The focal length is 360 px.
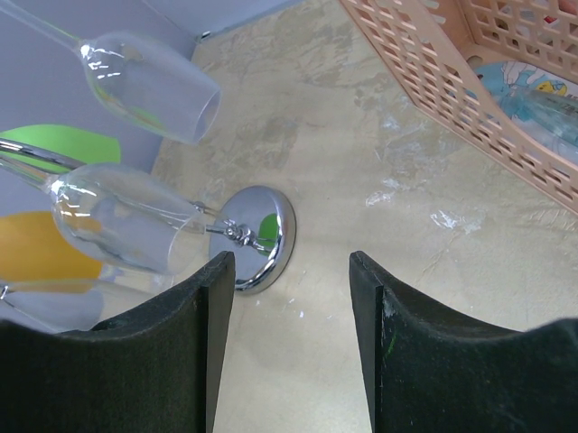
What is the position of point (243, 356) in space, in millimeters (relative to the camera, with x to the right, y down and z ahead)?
(-63, 166, 434)

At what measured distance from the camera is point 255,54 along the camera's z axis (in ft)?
2.023

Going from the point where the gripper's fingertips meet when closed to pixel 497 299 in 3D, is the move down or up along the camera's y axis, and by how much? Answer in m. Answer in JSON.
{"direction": "down", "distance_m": 0.046}

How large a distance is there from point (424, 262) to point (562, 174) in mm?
132

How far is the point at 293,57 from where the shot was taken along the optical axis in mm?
542

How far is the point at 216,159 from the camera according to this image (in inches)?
23.51

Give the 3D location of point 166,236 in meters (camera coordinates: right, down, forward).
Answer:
(-0.094, 0.011, 0.258)

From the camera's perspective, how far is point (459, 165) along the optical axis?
33.1cm

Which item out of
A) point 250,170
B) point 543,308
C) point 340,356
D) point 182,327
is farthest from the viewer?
point 250,170

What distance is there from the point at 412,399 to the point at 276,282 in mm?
367

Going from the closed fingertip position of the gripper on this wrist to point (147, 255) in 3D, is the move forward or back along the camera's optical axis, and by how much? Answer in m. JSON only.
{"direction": "forward", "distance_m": 0.107}

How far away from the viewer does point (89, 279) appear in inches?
14.21

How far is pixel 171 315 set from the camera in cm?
8.1

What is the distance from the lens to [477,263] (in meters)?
0.297

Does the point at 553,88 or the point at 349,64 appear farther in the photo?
the point at 349,64

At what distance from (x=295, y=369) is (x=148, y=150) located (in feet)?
1.986

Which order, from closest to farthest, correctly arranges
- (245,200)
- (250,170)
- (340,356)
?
(340,356) → (245,200) → (250,170)

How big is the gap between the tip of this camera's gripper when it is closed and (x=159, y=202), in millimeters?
142

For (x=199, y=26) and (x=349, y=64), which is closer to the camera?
(x=349, y=64)

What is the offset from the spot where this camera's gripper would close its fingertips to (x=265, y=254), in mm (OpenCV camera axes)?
(-35, 25, 283)

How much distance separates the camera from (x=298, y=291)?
0.408 meters

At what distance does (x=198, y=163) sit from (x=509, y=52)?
485 mm

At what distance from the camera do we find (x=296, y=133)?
0.488 metres

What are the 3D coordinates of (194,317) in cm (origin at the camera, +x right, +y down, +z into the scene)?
(-2.5, 2.4, 8.9)

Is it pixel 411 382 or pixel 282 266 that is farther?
pixel 282 266

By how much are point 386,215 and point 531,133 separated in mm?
142

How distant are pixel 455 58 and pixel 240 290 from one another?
1.148ft
